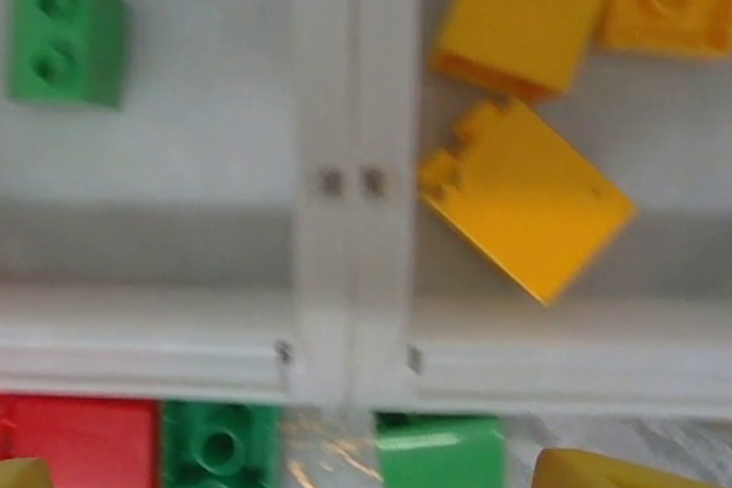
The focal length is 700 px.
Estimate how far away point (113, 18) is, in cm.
19.6
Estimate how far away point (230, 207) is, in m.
0.206
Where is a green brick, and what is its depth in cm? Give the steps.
Location: (436, 458)
Opposite edges: (379, 464), (505, 464)
Apparent size = 505 − 379 = 126 px
Real size ≈ 3.2 cm
Distance from the camera = focal length × real size ÷ apparent size = 700 × 3.2 ÷ 126 = 17.8 cm
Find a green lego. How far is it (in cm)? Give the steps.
Location: (70, 22)
Opposite edges: (11, 38), (126, 42)
Apparent size = √((126 − 11)² + (42 − 38)²) = 115 px
Real size ≈ 3.2 cm
Distance from the camera = focal length × real size ÷ apparent size = 700 × 3.2 ÷ 115 = 19.5 cm
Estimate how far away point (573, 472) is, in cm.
8.2
